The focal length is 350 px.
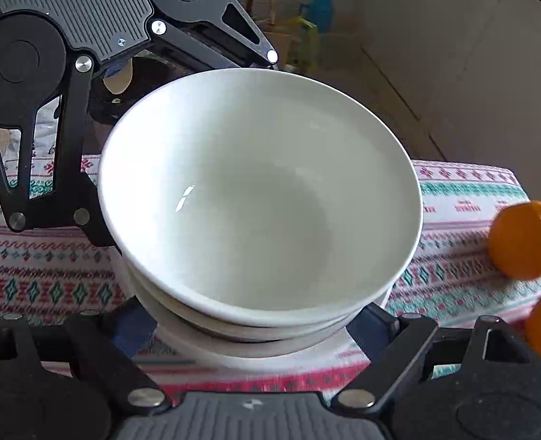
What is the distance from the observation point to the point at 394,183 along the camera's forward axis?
0.413 feet

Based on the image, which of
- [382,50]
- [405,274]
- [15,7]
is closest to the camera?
[15,7]

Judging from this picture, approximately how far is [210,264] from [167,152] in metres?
0.046

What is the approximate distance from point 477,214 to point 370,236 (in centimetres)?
29.3

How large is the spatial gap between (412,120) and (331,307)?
1.438 meters

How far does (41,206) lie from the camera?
0.404ft

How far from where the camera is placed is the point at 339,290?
0.121 m

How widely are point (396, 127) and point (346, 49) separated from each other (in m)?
0.487

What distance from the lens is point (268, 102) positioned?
0.144 meters

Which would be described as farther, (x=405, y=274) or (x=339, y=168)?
(x=405, y=274)

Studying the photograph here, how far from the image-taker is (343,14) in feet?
5.283

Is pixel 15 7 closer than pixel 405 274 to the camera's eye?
Yes

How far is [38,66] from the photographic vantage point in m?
0.110

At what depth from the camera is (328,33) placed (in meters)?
1.507

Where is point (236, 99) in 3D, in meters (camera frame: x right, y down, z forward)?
(-0.014, -0.049, 0.141)

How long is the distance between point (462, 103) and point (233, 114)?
47.56 inches

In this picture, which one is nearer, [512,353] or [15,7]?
[512,353]

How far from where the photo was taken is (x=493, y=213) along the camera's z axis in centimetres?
35.5

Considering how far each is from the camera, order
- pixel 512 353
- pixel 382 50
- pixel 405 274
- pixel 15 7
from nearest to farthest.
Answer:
pixel 512 353, pixel 15 7, pixel 405 274, pixel 382 50

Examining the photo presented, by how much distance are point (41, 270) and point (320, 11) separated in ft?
5.181

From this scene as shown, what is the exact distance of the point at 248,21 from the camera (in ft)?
0.563

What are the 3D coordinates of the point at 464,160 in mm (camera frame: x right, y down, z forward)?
(681, -202, 1108)

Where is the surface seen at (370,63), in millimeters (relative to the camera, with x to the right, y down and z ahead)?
(487, -746, 1554)
